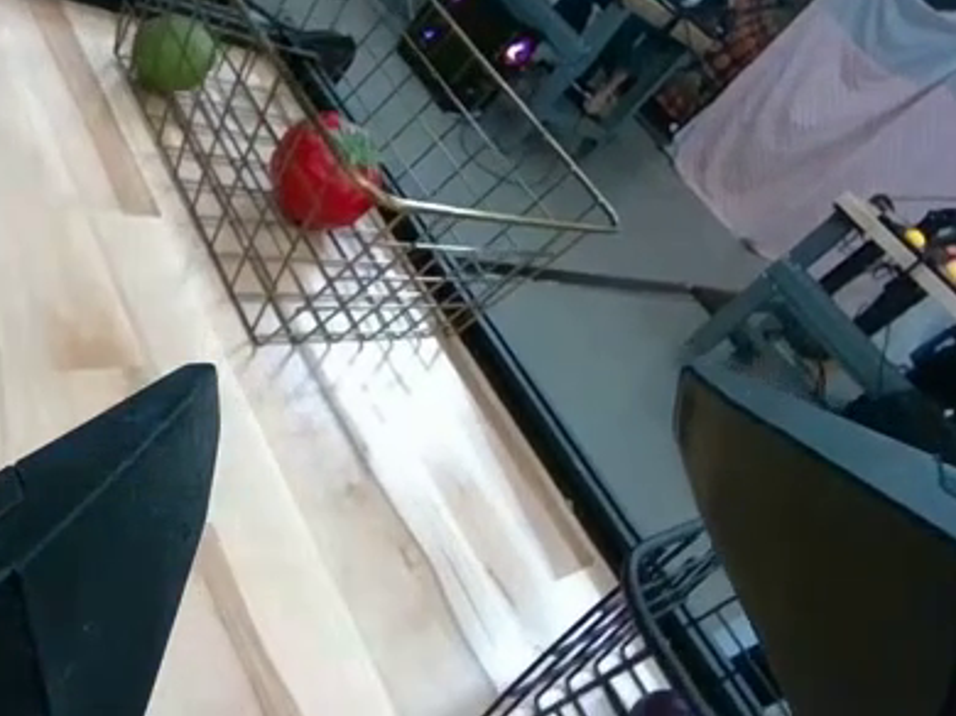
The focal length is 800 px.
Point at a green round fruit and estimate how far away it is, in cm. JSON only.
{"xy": [177, 47], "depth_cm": 49.3}
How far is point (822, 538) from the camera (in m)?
0.08
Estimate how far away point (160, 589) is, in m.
0.09
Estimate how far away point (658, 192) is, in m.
4.48
